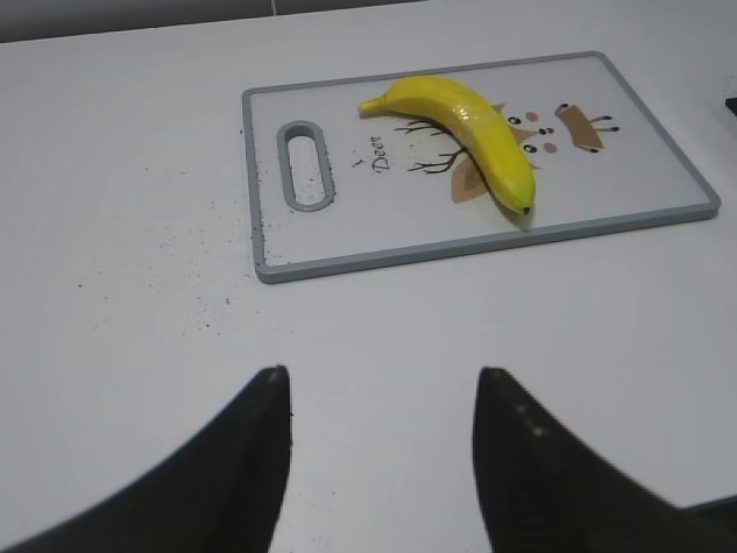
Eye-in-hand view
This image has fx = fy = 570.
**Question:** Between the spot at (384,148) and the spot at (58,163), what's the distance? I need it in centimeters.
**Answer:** roughly 28.0 cm

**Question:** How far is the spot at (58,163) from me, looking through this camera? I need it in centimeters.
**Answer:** roughly 49.5 cm

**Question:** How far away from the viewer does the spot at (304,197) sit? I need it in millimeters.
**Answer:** roughly 456 mm

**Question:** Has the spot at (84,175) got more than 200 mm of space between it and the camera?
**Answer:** yes

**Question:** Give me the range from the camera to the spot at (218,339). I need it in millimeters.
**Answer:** roughly 385 mm

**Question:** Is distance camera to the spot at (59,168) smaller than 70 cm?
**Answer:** yes

